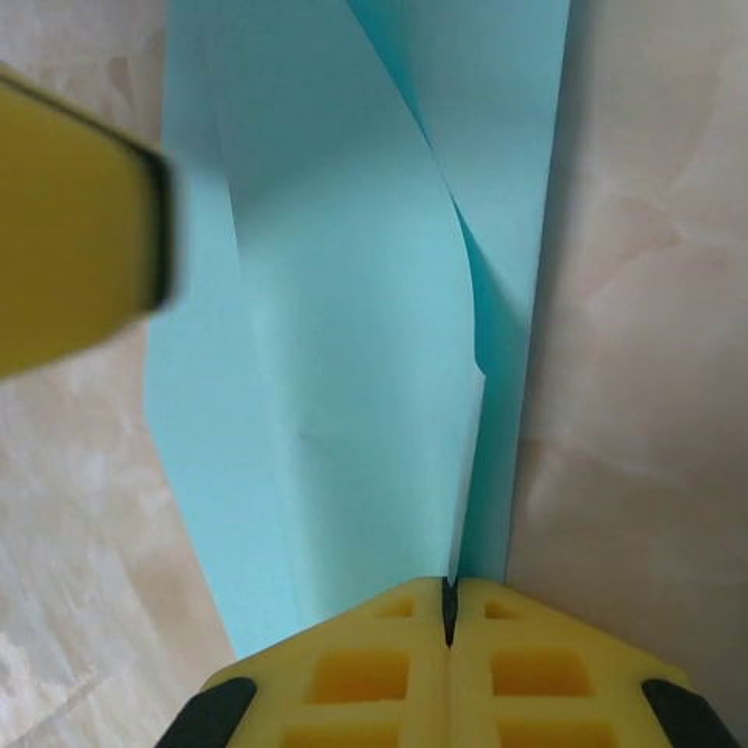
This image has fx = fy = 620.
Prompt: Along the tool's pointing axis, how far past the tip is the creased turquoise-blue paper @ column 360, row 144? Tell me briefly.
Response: 28 millimetres from the fingertips.

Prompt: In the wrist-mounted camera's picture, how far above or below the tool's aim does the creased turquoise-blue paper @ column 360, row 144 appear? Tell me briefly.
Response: Around 65 millimetres up, I think.

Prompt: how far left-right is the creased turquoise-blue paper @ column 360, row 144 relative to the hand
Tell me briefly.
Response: Estimate: 14 millimetres left.

